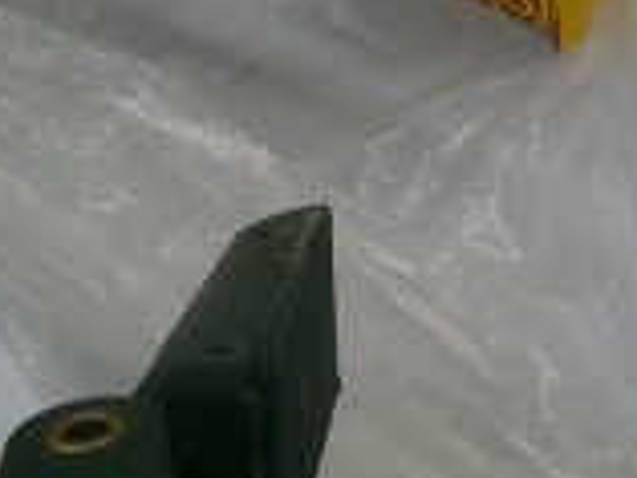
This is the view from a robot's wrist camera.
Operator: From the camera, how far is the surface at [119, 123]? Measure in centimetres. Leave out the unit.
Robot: 22.4
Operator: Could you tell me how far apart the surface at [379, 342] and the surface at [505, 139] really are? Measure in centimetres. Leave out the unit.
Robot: 5.2
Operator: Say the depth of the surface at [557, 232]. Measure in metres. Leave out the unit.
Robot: 0.172
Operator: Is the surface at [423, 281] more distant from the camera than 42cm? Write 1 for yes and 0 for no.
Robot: 0
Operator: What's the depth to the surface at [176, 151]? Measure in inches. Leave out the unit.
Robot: 8.4
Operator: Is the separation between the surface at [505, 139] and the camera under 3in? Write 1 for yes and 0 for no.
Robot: 0
